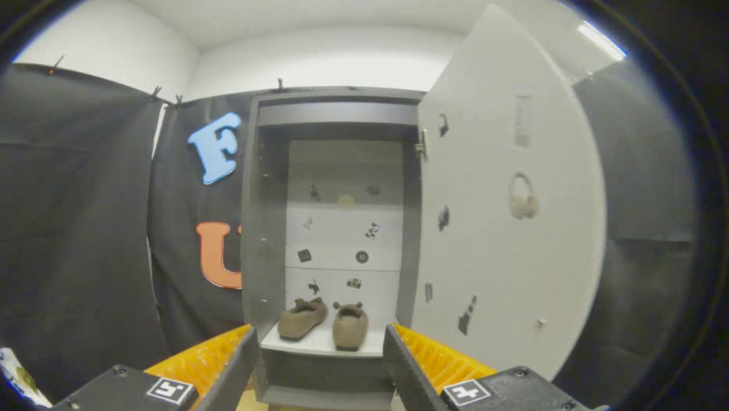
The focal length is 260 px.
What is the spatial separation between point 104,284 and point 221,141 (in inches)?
35.44

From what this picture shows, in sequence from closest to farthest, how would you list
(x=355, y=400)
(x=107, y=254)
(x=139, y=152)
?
(x=355, y=400) < (x=107, y=254) < (x=139, y=152)

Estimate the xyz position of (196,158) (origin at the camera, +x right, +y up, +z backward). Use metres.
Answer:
(-0.754, 0.280, -0.980)

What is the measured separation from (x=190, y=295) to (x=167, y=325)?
0.270 meters

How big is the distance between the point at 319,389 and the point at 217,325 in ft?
2.009

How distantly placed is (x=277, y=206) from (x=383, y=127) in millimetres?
368

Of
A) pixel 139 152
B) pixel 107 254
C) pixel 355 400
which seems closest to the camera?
pixel 355 400

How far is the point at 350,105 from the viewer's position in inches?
19.76

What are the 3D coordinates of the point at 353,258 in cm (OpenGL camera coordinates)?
(-3.0, -18.3, -76.5)

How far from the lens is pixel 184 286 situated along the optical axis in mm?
849

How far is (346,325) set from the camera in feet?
1.662

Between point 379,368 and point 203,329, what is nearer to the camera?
point 379,368

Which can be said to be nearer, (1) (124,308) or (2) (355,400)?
(2) (355,400)

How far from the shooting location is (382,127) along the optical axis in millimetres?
542

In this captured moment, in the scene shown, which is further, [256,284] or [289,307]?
[289,307]

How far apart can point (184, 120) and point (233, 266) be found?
2.954 feet

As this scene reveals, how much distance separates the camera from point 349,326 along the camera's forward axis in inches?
19.92

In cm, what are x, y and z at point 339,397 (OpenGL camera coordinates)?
(-3.9, -55.9, -47.8)

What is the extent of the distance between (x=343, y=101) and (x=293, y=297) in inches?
25.65

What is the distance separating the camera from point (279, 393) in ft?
1.510

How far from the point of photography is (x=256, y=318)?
46.4cm

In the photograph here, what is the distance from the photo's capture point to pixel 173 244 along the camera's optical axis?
0.875 m

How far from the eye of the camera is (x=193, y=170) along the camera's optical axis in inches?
38.12
